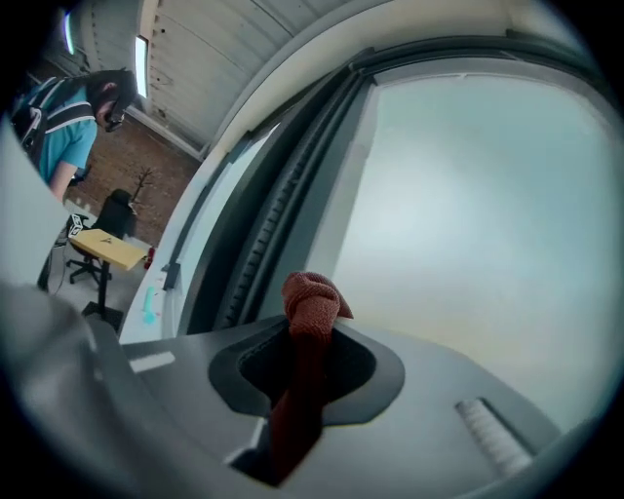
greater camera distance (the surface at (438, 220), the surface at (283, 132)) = the surface at (283, 132)
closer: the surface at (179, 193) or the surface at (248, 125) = the surface at (248, 125)
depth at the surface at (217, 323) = 15 cm
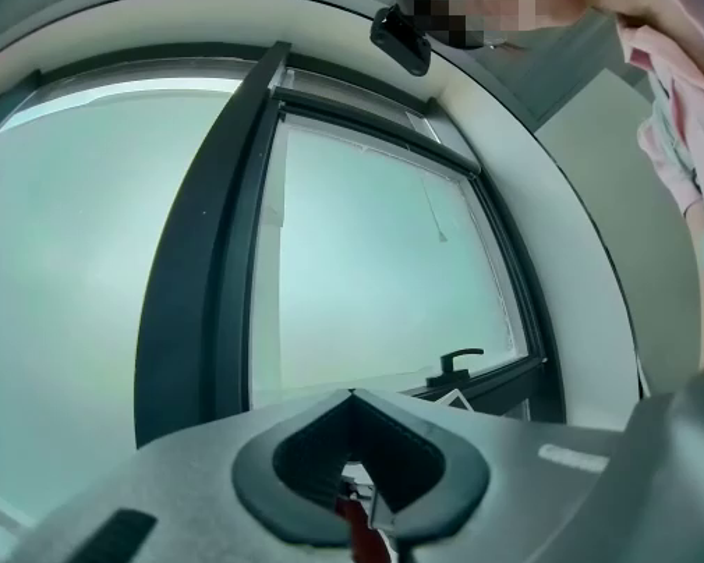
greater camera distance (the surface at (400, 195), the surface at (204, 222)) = the surface at (400, 195)
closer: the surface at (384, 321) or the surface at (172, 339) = the surface at (172, 339)
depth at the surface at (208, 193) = 27 cm
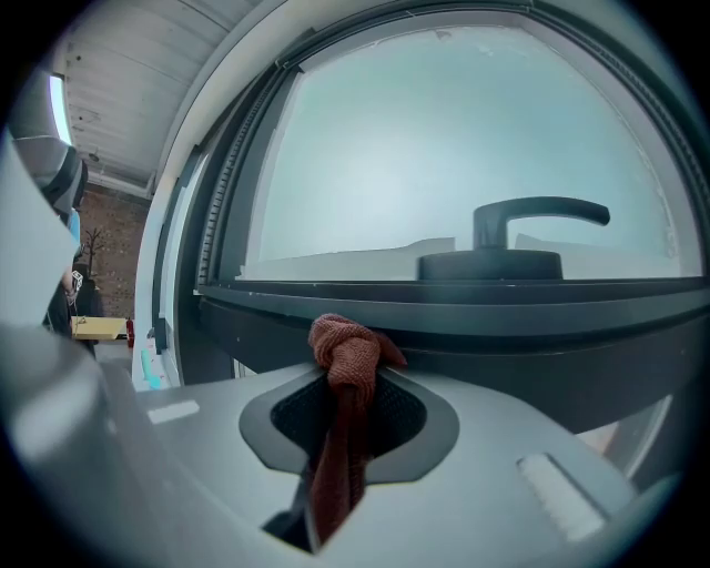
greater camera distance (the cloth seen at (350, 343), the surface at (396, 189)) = the surface at (396, 189)
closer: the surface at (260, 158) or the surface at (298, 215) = the surface at (298, 215)
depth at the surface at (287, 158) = 29 cm
